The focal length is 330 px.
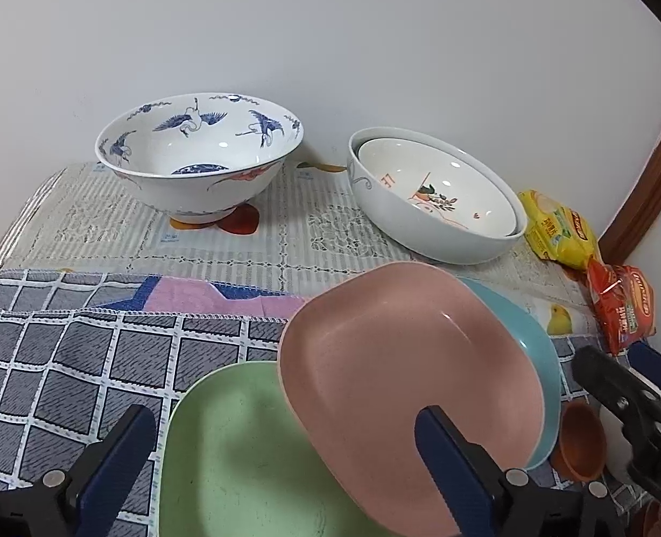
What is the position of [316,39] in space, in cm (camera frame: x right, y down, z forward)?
(-0.5, -25.1, 29.7)

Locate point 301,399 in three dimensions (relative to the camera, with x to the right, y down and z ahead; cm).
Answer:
(-1.2, 5.9, 14.0)

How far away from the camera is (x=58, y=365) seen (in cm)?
14.7

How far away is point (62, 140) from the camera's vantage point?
299 mm

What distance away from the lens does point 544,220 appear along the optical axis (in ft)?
1.249

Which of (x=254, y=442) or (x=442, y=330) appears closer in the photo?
(x=254, y=442)

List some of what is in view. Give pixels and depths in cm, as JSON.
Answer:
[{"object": "green plate", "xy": [271, 524], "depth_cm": 13.6}, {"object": "pink plate", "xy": [405, 395], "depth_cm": 16.8}, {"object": "blue-patterned bowl", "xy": [201, 158], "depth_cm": 32.1}, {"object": "checked cloth", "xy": [50, 362], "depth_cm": 14.6}]

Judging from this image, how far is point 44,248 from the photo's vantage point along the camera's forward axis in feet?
0.729

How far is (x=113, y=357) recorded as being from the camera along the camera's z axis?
16.9 cm

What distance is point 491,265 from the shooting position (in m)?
0.345

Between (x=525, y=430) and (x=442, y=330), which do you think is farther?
(x=442, y=330)

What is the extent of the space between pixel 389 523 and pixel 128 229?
29.8 centimetres

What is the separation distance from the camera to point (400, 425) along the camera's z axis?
0.509 ft

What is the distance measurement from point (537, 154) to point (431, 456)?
1.633 ft

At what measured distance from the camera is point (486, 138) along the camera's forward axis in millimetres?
399

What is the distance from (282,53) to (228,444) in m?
0.365

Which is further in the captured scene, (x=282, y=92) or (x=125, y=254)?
(x=282, y=92)

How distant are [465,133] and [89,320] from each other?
1.508 feet
